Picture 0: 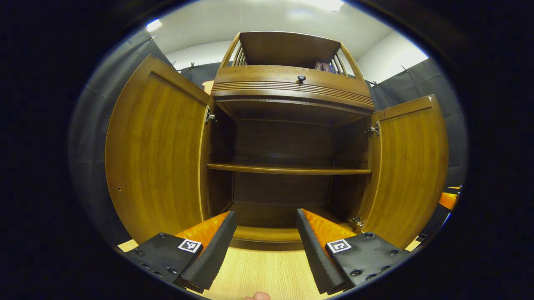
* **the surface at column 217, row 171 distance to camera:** 490 mm
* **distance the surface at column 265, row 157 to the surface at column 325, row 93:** 441 mm
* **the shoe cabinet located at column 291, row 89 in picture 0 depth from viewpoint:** 369 mm
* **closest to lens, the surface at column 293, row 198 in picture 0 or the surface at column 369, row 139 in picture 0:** the surface at column 369, row 139 in picture 0
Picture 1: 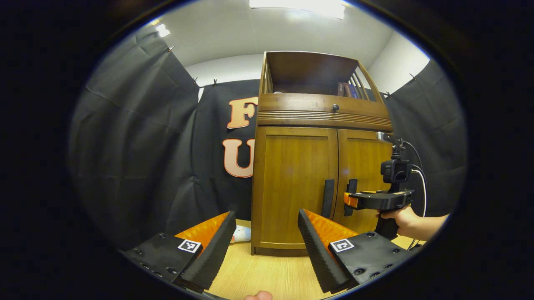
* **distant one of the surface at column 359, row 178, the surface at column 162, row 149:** the surface at column 162, row 149
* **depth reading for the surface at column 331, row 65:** 585 mm
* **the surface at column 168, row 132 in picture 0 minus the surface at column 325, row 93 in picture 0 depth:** -123 mm
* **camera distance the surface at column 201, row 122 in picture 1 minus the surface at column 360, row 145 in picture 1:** 633 mm
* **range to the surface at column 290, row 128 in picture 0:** 650 mm
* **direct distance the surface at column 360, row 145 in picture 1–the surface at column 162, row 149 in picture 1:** 1065 mm
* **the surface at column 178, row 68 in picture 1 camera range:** 681 mm
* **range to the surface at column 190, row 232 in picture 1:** 83 mm
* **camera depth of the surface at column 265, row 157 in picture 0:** 669 mm
